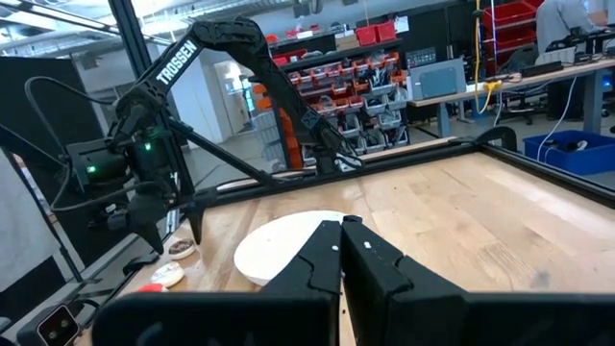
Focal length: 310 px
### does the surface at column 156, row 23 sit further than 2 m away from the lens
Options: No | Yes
Yes

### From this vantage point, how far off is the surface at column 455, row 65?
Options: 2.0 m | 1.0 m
2.0 m

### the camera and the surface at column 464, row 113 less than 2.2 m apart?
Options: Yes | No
No

